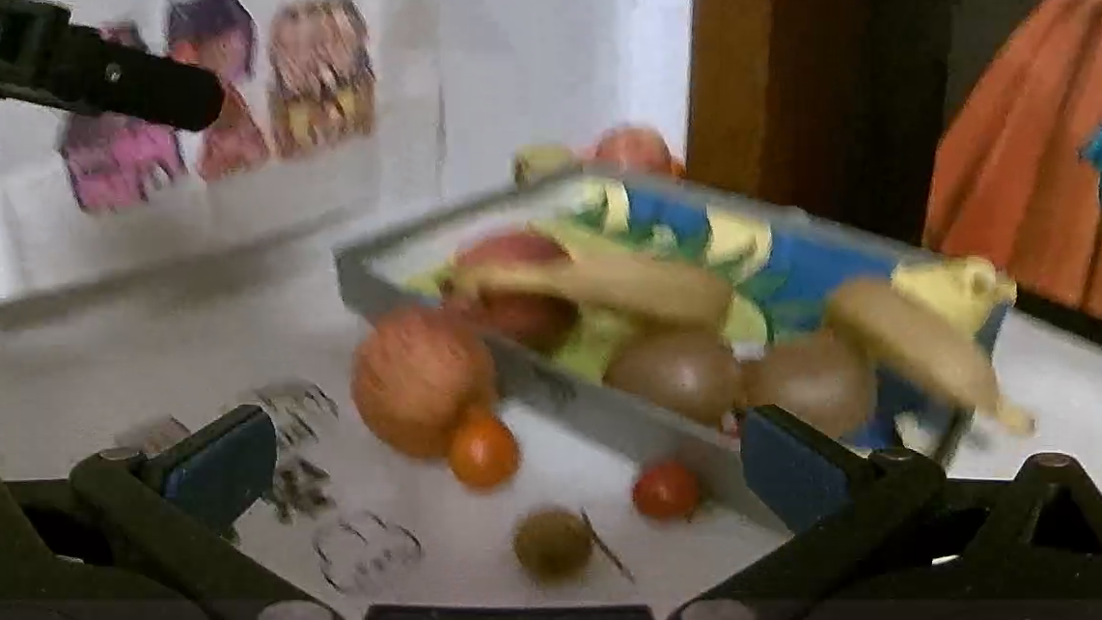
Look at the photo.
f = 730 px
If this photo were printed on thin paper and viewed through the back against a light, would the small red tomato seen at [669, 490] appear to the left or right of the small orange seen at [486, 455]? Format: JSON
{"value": "left"}
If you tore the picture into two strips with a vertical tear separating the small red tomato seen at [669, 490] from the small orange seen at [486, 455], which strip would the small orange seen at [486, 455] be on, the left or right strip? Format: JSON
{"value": "left"}
